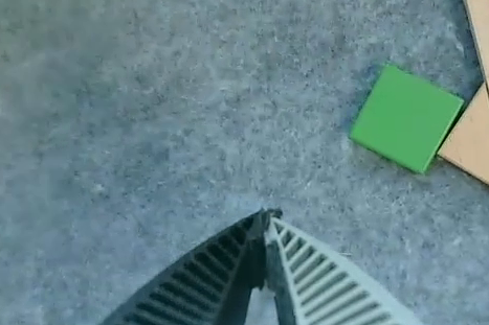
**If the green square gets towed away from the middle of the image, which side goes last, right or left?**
left

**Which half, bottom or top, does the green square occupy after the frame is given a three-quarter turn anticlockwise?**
bottom

